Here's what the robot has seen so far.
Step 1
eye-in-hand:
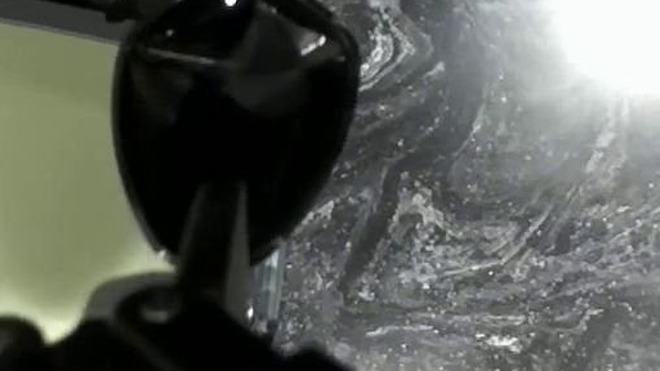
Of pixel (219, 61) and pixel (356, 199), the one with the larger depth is pixel (356, 199).
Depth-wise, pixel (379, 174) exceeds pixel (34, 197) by 9.9 centimeters.
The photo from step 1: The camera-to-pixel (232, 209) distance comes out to 14.4 centimeters.
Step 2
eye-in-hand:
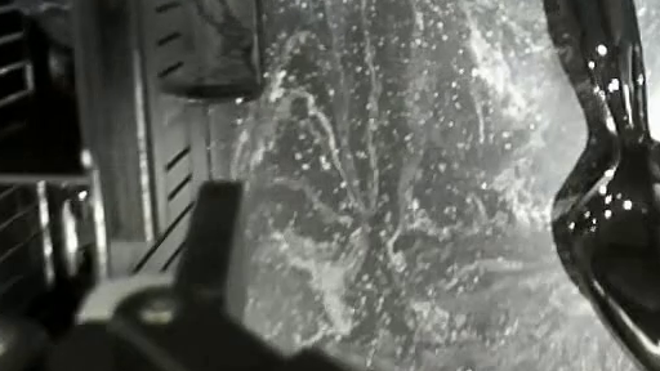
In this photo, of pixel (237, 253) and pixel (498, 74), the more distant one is pixel (498, 74).
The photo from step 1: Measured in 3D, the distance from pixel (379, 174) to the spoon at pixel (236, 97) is 19.3 centimeters.
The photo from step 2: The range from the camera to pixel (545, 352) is 36.2 centimeters.
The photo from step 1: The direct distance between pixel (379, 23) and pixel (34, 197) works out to 14.4 centimeters.
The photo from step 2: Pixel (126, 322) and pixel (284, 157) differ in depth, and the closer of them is pixel (126, 322).
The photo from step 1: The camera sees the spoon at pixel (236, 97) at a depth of 21.2 centimeters.
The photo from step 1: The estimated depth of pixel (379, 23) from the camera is 36.1 centimeters.
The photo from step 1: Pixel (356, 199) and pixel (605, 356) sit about 13.6 centimeters from each other.
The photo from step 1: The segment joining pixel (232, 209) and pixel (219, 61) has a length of 7.7 centimeters.
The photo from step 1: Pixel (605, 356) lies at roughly 43.5 centimeters from the camera.
